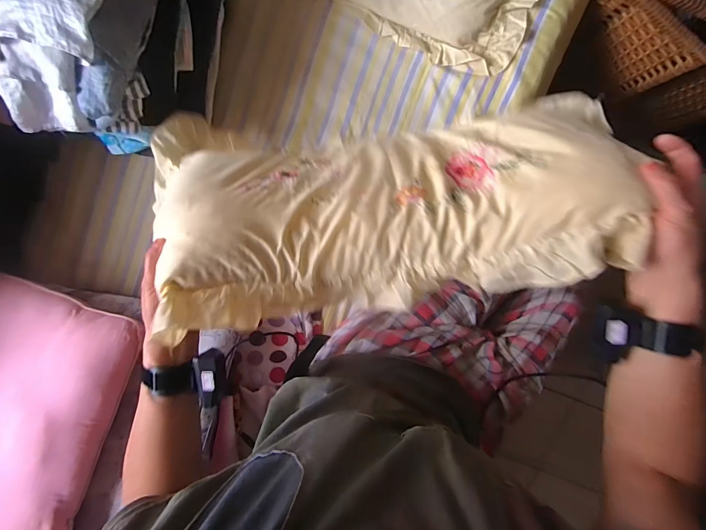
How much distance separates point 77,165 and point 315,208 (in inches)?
20.62

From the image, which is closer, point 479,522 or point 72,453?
point 479,522

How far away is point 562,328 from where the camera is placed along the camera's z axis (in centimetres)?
60.4

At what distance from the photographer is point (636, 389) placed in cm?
37.2

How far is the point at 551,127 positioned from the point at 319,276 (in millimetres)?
351

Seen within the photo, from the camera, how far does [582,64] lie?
0.924 m

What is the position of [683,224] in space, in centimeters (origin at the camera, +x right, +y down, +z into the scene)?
(32.9, -4.1, 33.7)

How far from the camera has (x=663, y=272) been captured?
356 mm

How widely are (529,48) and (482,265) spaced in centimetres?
46.7

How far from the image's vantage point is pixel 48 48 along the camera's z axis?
41.3 centimetres

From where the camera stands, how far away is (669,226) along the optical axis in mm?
344

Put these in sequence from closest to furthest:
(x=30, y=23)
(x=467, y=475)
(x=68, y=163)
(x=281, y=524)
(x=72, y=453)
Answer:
(x=281, y=524), (x=467, y=475), (x=30, y=23), (x=72, y=453), (x=68, y=163)

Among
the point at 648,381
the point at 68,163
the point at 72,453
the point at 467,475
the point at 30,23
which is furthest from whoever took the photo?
the point at 68,163

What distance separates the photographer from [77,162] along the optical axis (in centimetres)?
62.5

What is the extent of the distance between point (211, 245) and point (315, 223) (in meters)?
0.118

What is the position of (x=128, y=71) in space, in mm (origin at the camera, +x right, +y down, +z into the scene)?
(-302, -260, 456)

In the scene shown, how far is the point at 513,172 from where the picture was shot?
0.407 m

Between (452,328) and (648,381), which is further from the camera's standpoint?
(452,328)

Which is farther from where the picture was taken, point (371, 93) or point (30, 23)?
point (371, 93)

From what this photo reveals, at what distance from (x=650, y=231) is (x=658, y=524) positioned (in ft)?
0.890

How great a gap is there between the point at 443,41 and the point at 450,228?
412 millimetres

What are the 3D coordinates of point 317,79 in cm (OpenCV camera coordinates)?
(-6.5, -34.0, 62.3)

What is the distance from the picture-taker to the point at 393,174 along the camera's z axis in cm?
44.4
